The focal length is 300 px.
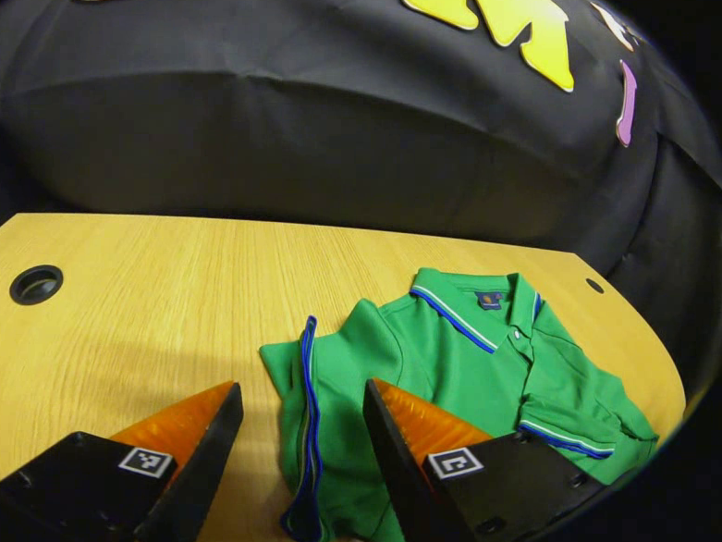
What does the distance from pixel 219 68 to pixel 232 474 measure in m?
0.340

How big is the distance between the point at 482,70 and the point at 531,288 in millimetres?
296

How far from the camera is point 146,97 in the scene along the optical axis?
6.82 inches

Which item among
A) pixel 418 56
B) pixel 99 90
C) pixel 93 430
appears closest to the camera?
pixel 93 430

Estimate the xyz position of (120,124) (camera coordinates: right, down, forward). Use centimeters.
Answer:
(-22.2, -16.3, 17.8)

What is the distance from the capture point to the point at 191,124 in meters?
0.211

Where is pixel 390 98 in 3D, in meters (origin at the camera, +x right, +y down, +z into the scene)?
(0.039, -0.199, 0.256)

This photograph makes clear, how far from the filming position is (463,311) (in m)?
0.244

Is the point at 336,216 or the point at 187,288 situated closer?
the point at 187,288

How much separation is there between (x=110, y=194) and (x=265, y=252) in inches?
7.69

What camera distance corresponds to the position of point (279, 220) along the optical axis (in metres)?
0.313

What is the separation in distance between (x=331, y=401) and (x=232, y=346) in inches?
2.67

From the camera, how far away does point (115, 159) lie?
0.198m

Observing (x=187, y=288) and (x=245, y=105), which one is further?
(x=245, y=105)

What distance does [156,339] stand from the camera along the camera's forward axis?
0.138 m

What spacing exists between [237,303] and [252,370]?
0.057 meters

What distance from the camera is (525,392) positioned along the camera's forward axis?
0.186m

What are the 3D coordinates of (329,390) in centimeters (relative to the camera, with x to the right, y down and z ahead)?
(-1.5, 7.5, 15.1)

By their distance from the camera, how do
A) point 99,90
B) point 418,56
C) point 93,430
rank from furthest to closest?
point 418,56 → point 99,90 → point 93,430

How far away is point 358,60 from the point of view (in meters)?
0.221

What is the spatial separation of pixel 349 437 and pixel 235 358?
82 mm

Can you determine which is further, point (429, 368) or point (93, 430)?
point (429, 368)

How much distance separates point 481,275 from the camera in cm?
32.7
